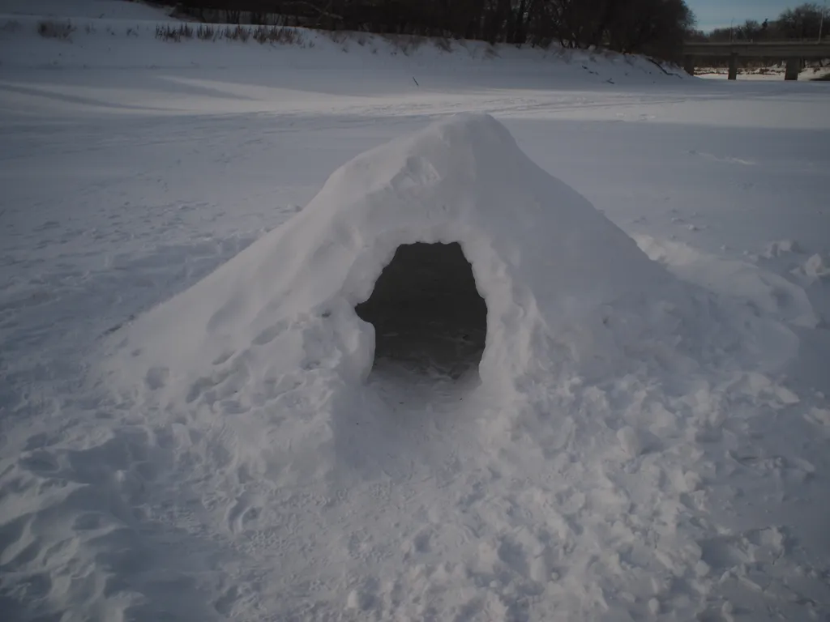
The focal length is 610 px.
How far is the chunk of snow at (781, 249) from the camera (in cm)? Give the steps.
Edge pixels: (764, 253), (801, 248)
True size ~ 34.2 cm
Size in the image = sqrt((801 - 764)**2 + (253 - 248)**2) = 37 px
Distance from the camera = focal length * true size / size in the image = 610 * 34.2 / 37 = 563.8 cm
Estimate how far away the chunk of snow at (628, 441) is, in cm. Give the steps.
Edge pixels: (624, 426), (637, 456)
True size ~ 16.3 cm
Size in the image = sqrt((637 - 624)**2 + (456 - 426)**2) = 33 px
Distance from the camera = focal length * true size / size in the image = 610 * 16.3 / 33 = 301.3 cm
